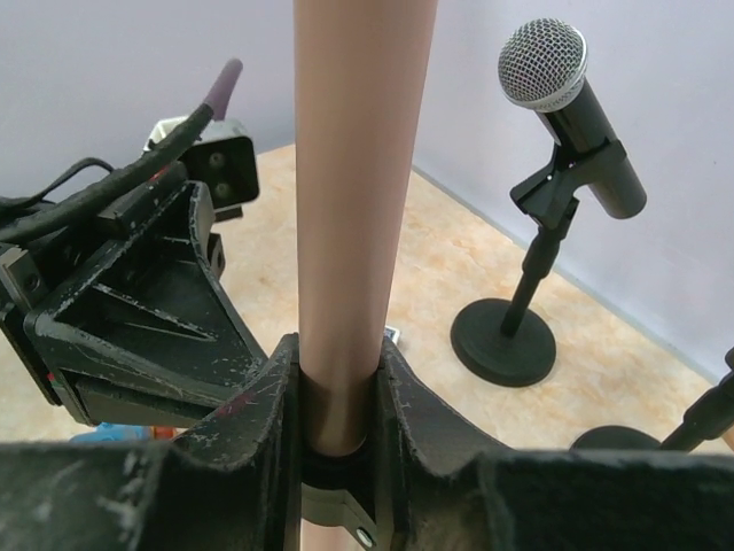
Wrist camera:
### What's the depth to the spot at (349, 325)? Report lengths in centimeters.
Seen from the camera, the spot at (349, 325) lies at a depth of 9.7 centimeters.

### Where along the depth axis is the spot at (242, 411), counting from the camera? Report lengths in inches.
From the lens, the spot at (242, 411) is about 3.5 inches away.

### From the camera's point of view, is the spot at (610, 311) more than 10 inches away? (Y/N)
Y

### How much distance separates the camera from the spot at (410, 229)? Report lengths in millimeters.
The spot at (410, 229) appears at a camera distance of 662 millimeters.

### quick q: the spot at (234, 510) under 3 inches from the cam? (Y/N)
Y

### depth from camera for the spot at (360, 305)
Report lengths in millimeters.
The spot at (360, 305) is at a depth of 94 millimeters.

